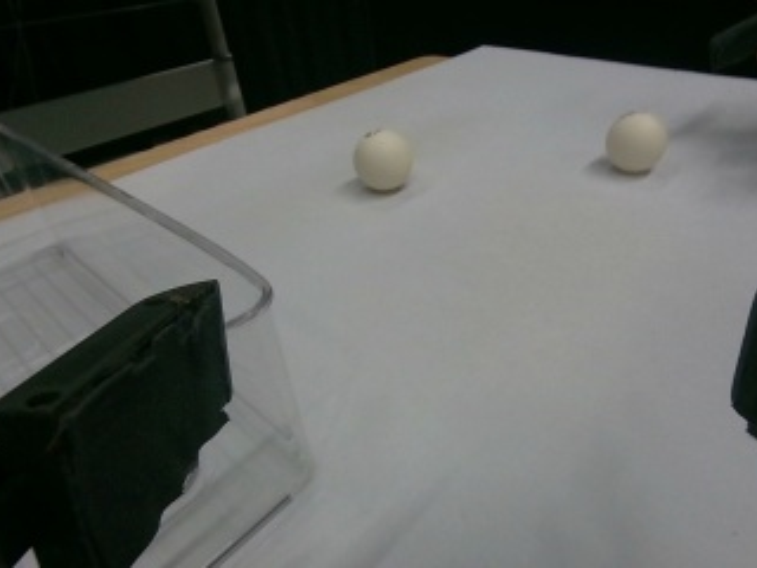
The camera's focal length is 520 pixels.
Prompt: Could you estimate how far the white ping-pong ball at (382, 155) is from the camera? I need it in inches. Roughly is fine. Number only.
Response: 13

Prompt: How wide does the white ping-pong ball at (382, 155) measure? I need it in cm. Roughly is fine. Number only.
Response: 4

